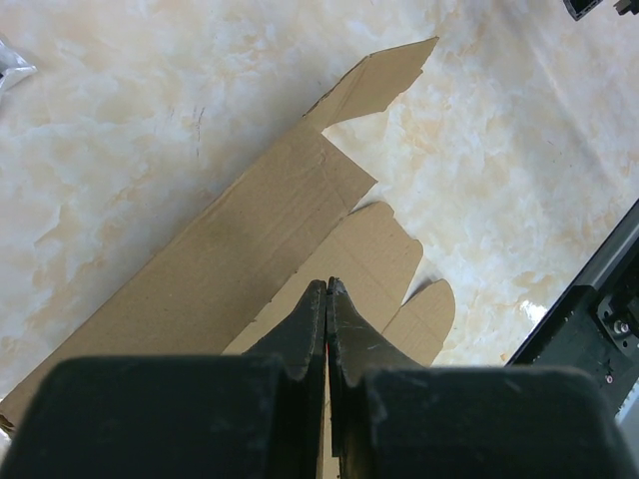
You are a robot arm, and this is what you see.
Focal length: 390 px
Q: Position of the little plastic packet w.r.t. the fingertips, camera axes x right, y forward, z up, in cm.
A: -16.9, 6.1, 11.5
